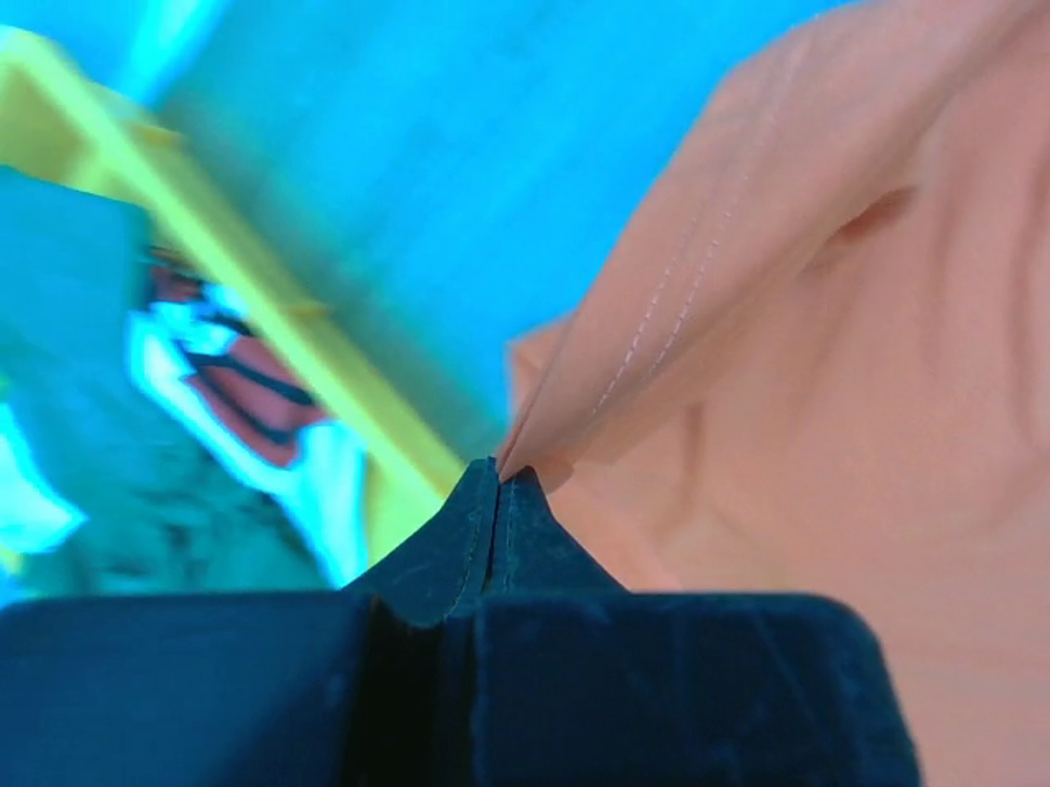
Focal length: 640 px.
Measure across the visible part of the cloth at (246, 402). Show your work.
Real span ≈ 15.0 cm
Edges: (146, 299), (363, 522)
Span in pixels = √((363 − 146)² + (522 − 299)²) = 311 px
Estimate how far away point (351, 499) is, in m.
0.34
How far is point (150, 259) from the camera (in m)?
0.28
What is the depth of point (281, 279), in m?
0.33
